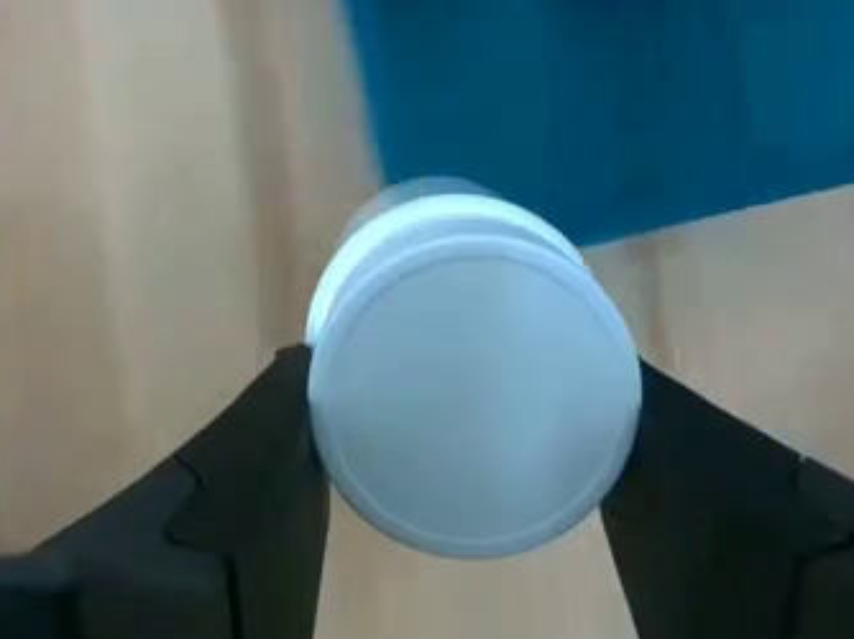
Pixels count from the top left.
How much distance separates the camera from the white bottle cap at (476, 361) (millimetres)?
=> around 87 millimetres
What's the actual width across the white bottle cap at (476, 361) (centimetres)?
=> around 3.5 centimetres
